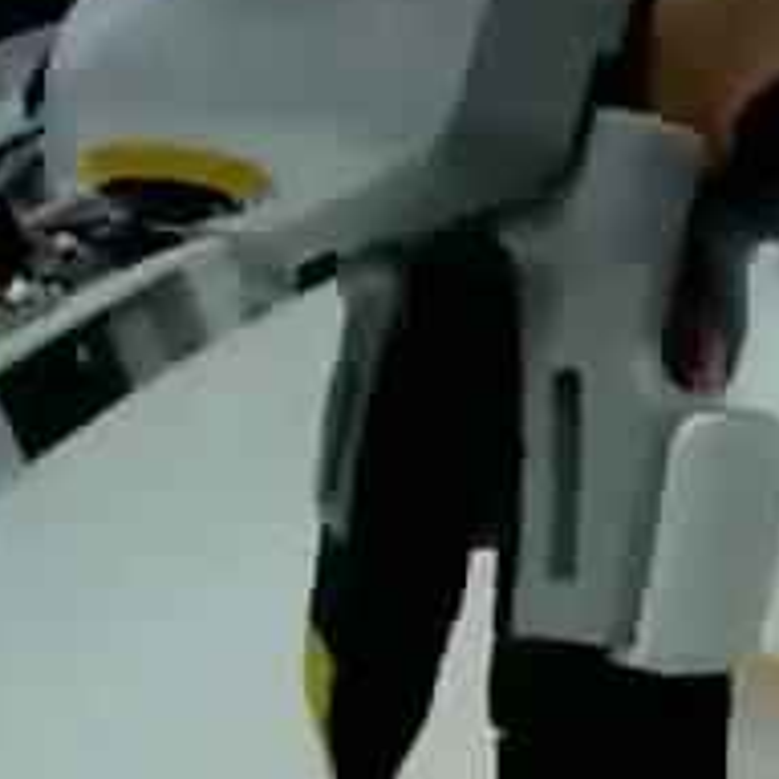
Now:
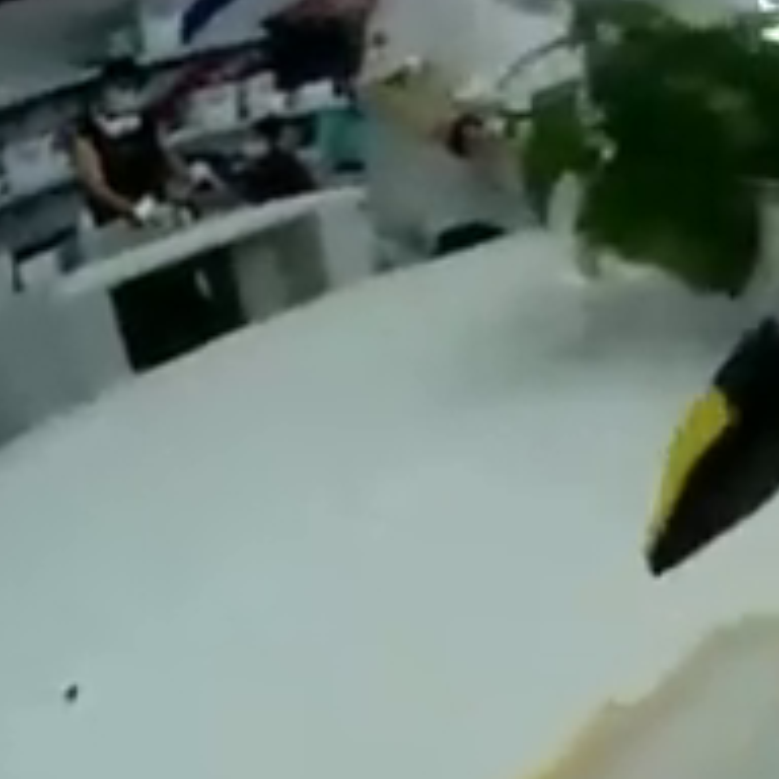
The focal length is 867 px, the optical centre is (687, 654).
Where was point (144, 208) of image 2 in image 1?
[15, 291]
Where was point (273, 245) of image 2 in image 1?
[147, 306]
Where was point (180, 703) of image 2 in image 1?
out of view
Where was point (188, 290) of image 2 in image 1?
[72, 363]
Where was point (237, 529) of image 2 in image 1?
[124, 627]
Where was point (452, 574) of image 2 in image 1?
hidden
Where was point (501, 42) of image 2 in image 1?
hidden
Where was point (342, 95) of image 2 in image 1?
hidden
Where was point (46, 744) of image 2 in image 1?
out of view
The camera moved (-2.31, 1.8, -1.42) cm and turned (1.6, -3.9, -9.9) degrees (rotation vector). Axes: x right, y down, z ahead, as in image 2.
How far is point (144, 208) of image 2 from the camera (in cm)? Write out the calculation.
Same point in image 1: (15, 291)
Lens distortion: too large to triangulate
Depth by eye: about 286.7 cm
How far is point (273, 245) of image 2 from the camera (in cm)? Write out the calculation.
Same point in image 1: (147, 306)
Lens distortion: too large to triangulate
Depth by eye: about 266.8 cm
